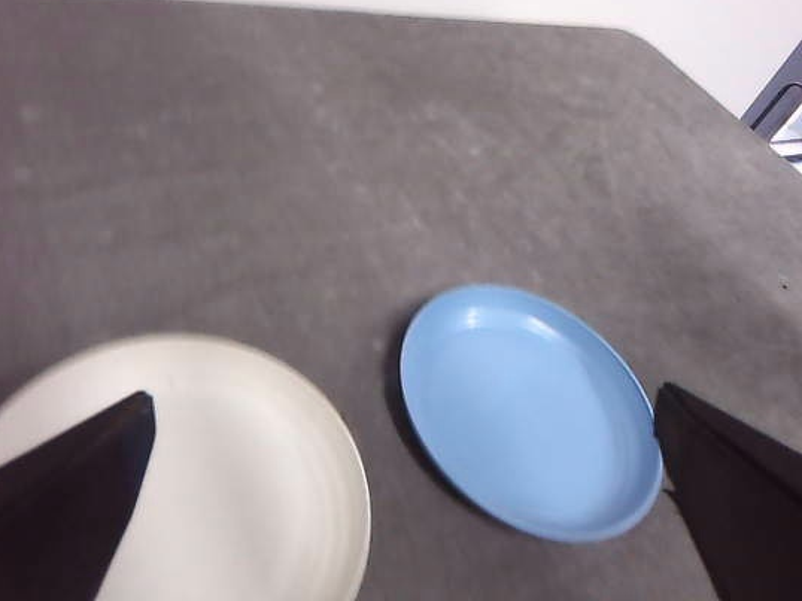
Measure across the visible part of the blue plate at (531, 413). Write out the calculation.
Physical size: about 20.0 cm
Edge pixels: (418, 312), (644, 515)
Size in pixels = sqrt((644 - 418)^2 + (515 - 312)^2) = 304 px
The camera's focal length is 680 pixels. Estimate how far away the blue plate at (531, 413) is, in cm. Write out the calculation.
Distance = focal length * physical size / size in pixels = 680 * 20.0 / 304 = 44.7 cm
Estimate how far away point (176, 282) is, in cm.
47.4
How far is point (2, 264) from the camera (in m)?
0.436
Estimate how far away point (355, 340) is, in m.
0.492
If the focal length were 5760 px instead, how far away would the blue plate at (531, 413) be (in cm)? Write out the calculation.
Distance = focal length * physical size / size in pixels = 5760 * 20.0 / 304 = 378.9 cm
